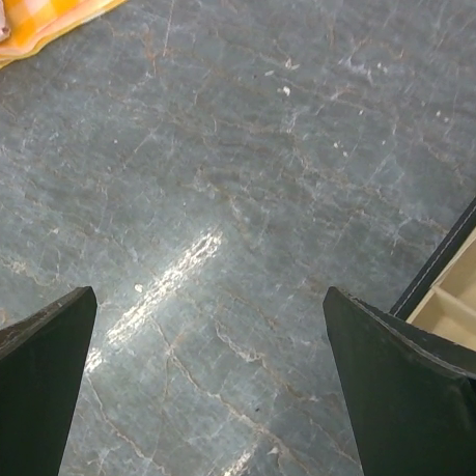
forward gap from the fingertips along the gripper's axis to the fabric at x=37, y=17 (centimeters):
36.8
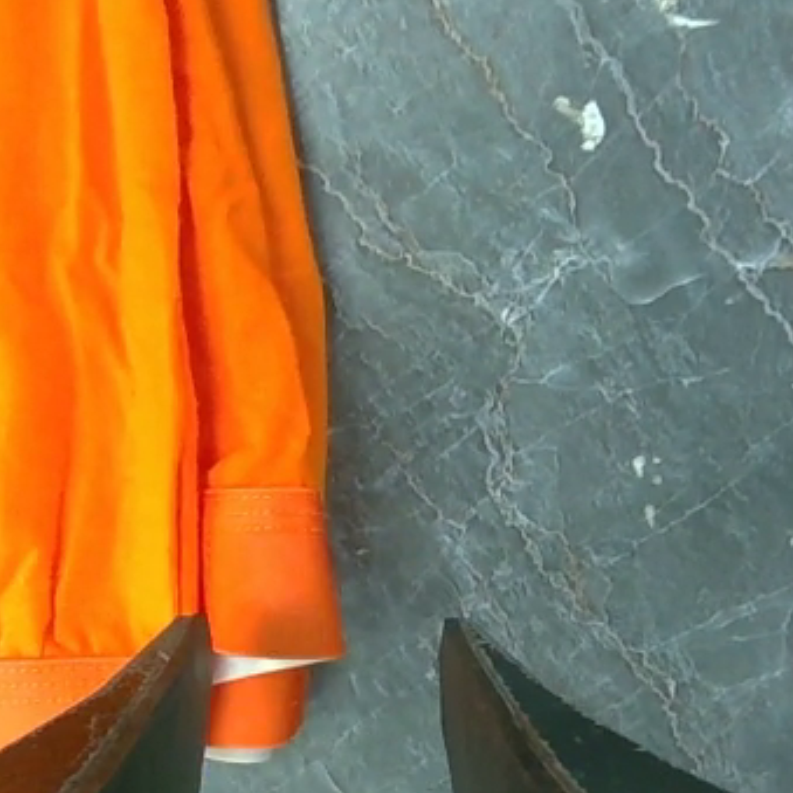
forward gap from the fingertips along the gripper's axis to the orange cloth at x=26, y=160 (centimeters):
6.4
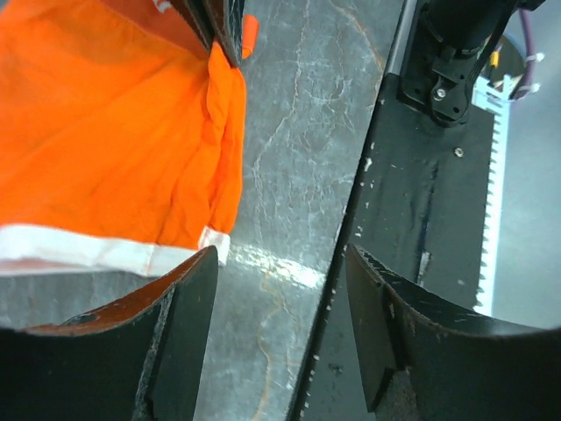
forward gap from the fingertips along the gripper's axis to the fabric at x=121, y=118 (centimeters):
10.1
